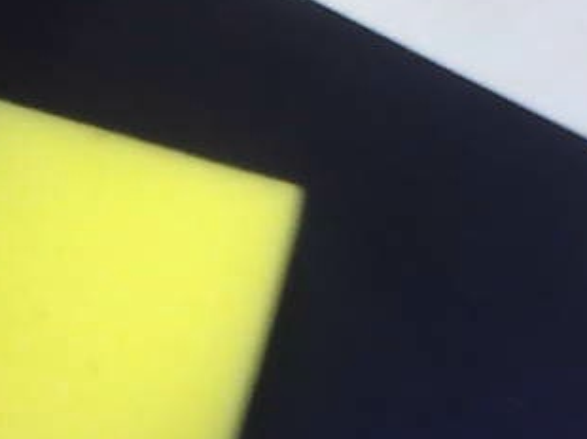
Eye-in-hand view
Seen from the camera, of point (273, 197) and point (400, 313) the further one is point (400, 313).
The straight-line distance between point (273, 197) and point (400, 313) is 4.7 cm.
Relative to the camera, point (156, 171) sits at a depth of 16.3 cm.
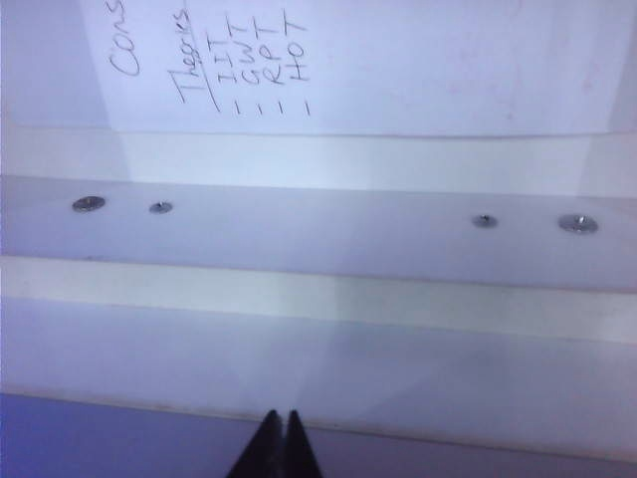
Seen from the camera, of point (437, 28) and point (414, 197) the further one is point (414, 197).
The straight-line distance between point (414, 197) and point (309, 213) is 4.7 cm.
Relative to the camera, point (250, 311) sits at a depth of 16.0 cm.
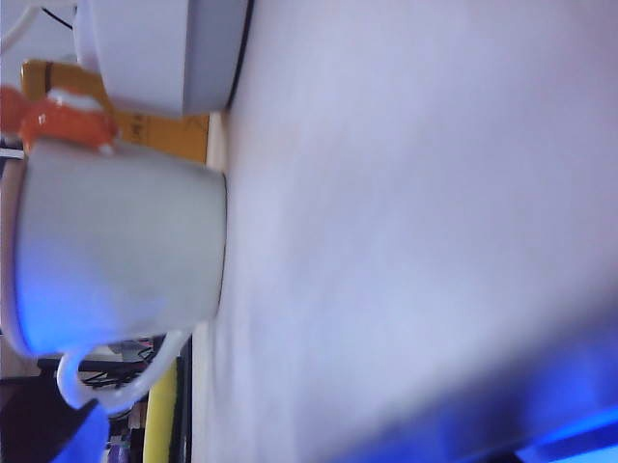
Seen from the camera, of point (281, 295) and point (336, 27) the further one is point (281, 295).
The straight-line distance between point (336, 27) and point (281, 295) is 4.9 cm.
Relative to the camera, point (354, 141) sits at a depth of 5.3 cm.
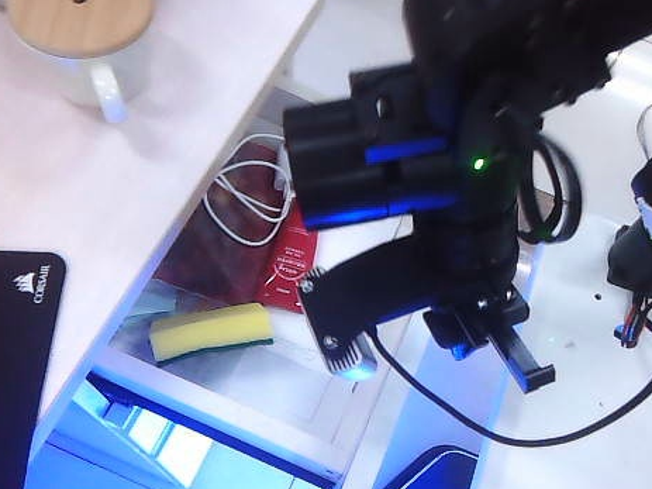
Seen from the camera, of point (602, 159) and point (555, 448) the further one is point (602, 159).
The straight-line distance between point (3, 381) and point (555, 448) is 38.3 cm.
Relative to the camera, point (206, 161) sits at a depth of 53.8 cm.
